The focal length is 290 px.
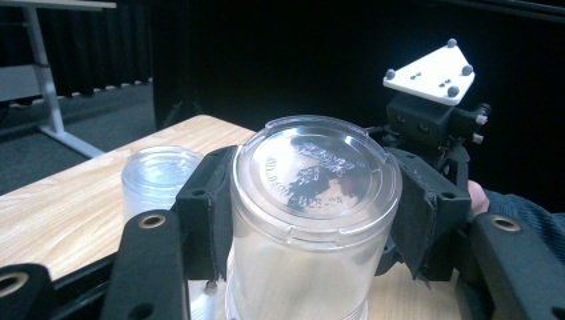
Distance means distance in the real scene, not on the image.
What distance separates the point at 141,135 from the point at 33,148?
1.665 ft

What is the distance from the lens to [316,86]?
113.0cm

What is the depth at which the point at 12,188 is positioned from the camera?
1.172 meters

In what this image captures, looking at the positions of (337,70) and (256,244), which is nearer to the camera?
(256,244)

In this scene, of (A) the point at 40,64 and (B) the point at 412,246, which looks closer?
(B) the point at 412,246

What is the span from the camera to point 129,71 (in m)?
2.328

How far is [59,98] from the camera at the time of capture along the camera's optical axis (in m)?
1.960

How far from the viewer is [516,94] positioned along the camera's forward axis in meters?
0.847

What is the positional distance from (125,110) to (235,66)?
113.5 centimetres

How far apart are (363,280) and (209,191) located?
5.4 centimetres

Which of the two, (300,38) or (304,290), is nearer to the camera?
(304,290)

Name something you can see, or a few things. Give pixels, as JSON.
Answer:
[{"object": "clear plastic cup", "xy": [313, 200]}]

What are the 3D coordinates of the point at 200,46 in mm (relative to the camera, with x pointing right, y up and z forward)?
(-384, 537, 1353)

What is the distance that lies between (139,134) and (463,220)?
1.928 meters

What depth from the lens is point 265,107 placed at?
128.5 cm

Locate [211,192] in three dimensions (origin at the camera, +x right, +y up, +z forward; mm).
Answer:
(-19, -8, 76)

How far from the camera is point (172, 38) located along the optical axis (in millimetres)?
1356

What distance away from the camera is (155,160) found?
0.573ft
